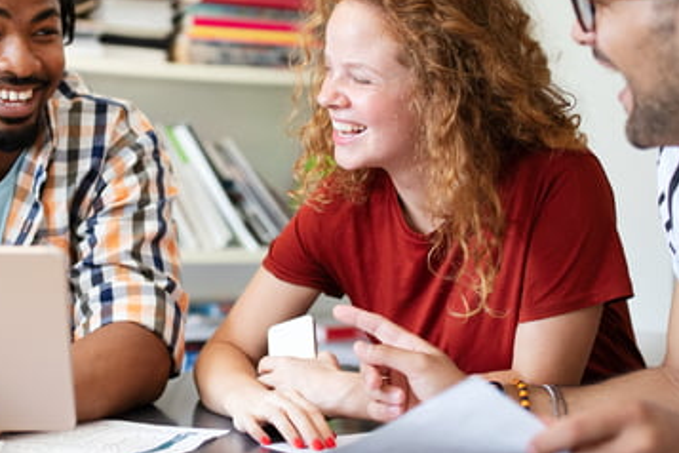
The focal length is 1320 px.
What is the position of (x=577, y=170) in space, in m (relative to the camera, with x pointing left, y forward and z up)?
(-0.30, 1.72, 0.07)

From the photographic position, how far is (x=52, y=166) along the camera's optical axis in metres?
1.84

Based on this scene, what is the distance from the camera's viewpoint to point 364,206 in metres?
1.84

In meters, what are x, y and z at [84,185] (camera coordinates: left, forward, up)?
(0.36, 1.86, 0.06)

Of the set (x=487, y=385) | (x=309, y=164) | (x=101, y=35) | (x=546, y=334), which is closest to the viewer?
(x=487, y=385)

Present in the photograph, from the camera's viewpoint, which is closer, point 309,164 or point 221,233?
point 309,164

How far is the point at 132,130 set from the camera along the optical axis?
6.29 ft

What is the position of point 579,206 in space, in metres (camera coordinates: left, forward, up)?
(-0.29, 1.67, 0.03)

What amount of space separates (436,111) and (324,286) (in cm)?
29

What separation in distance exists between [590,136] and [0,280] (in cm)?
223

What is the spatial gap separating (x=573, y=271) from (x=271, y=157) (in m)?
1.87

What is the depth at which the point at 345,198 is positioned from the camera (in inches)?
72.4

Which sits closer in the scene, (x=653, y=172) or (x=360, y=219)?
(x=360, y=219)

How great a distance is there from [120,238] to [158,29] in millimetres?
1367

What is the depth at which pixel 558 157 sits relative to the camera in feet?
5.71

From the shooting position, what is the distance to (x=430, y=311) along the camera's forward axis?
1765 millimetres

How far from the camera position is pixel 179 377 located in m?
1.87

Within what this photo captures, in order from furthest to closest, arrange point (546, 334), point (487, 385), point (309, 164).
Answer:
1. point (309, 164)
2. point (546, 334)
3. point (487, 385)

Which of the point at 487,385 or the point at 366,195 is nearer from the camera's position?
the point at 487,385

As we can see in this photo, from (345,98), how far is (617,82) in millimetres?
1416

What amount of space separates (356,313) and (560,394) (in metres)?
0.24

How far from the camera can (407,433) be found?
1.02 m

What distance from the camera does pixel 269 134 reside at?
3.44m
